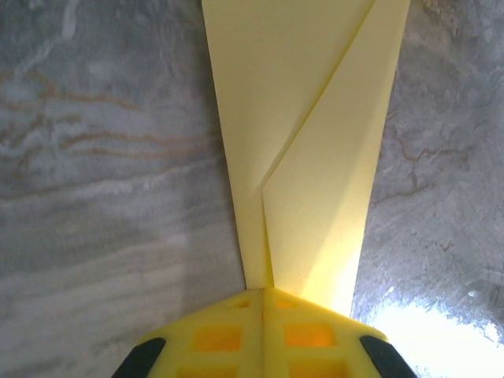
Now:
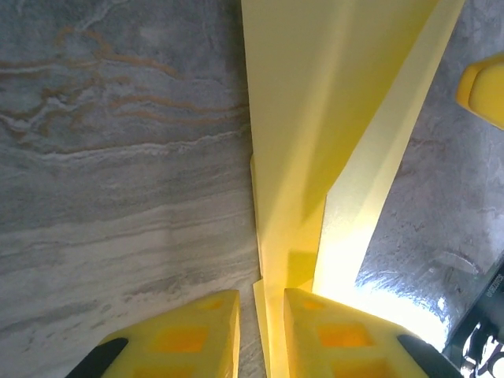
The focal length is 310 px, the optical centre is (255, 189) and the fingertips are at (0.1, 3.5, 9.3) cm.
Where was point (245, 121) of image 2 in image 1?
[219, 149]
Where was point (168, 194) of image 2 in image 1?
[136, 235]
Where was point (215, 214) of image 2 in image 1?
[194, 252]
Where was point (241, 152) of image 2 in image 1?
[219, 182]
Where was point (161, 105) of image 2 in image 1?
[118, 141]
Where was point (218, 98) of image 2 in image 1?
[185, 127]
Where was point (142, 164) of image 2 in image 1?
[102, 204]
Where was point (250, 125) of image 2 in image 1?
[223, 149]
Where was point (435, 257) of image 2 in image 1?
[474, 279]
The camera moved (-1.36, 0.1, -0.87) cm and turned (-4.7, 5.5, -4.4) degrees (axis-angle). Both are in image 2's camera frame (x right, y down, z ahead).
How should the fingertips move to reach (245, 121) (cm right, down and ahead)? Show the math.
Same point in image 1: (219, 149)
Lens distortion: small
Corrected for the turn = (219, 149) rotated by (4.7, -5.5, 4.4) degrees = (192, 118)
Disparity in x = 192 − 245 = -53 px
Pixels from centre = 192 − 255 = -63 px
Depth = (focal length × move right − pixels from centre × move ahead) / disparity = (310 × (-1.36) − (-63) × (-0.87)) / (-53) = (-421.6 − 54.81) / (-53) = -476.41 / (-53) = 9.0 cm
Right of the camera = (x − centre x) × depth / focal length = (245 − 255) × 9.0 / 310 = -0.3 cm
Down from the camera = (y − centre y) × depth / focal length = (121 − 189) × 9.0 / 310 = -2.0 cm
Offset = (right, down, depth) − fingertips = (-0.3, -2.0, 9.0) − (0.1, 3.5, 9.3) = (-0.4, -5.5, -0.3) cm
If I closed now, would that point be between the fingertips? no
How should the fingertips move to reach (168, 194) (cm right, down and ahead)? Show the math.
Same point in image 1: (136, 235)
Lens distortion: small
Corrected for the turn = (136, 235) rotated by (4.7, -5.5, 4.4) degrees = (99, 200)
Disparity in x = 99 − 168 = -69 px
Pixels from centre = 99 − 255 = -156 px
Depth = (focal length × move right − pixels from centre × move ahead) / disparity = (310 × (-1.36) − (-156) × (-0.87)) / (-69) = (-421.6 − 135.72) / (-69) = -557.32 / (-69) = 8.1 cm
Right of the camera = (x − centre x) × depth / focal length = (168 − 255) × 8.1 / 310 = -2.3 cm
Down from the camera = (y − centre y) × depth / focal length = (194 − 189) × 8.1 / 310 = 0.1 cm
Offset = (right, down, depth) − fingertips = (-2.3, 0.1, 8.1) − (0.1, 3.5, 9.3) = (-2.4, -3.4, -1.2) cm
If I closed now, would that point be between the fingertips? no
